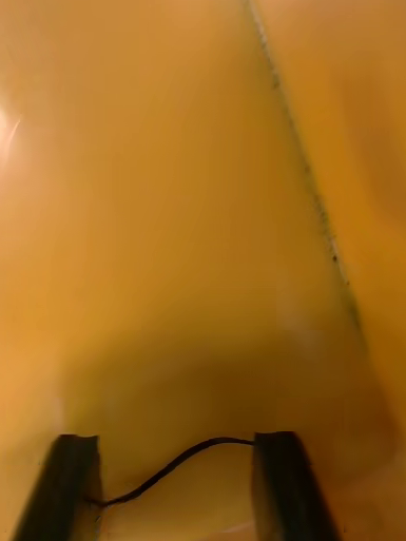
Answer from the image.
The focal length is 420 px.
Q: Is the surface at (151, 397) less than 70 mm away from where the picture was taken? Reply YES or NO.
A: NO
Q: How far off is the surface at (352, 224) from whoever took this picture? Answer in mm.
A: 81 mm
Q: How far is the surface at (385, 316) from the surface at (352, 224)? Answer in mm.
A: 21 mm
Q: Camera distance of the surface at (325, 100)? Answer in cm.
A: 6.9 cm
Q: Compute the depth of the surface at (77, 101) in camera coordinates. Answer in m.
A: 0.077 m
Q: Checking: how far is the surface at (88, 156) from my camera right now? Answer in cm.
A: 8.1 cm
